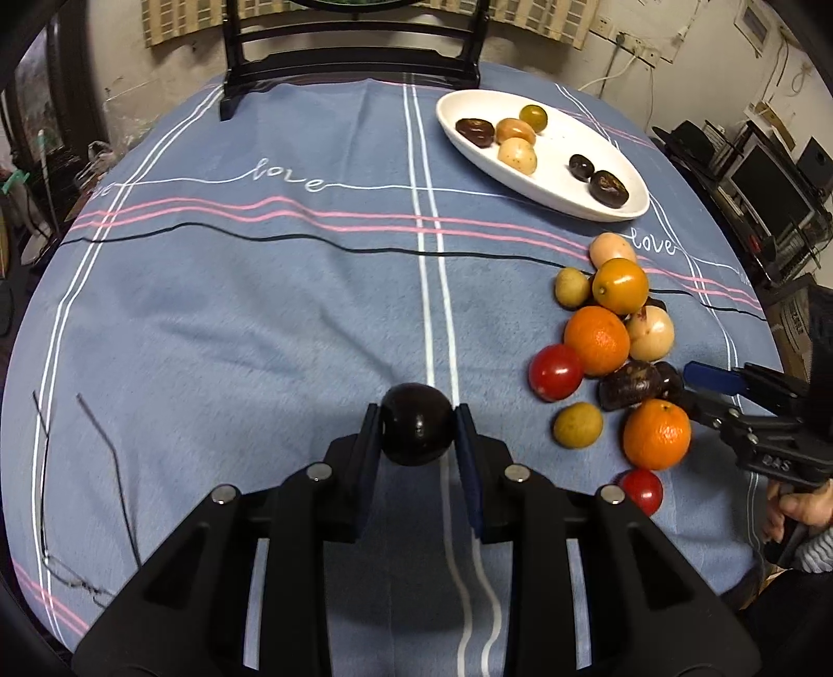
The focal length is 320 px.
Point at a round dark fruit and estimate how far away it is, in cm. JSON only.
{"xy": [417, 417], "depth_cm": 11.0}
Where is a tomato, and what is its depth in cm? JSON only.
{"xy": [556, 372], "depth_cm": 15.9}
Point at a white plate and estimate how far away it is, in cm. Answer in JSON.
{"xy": [565, 137], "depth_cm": 34.6}
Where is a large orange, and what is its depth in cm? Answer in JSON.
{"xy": [594, 332], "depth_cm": 16.6}
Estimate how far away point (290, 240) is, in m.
0.20
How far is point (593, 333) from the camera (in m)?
0.17
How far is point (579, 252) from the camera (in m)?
0.24
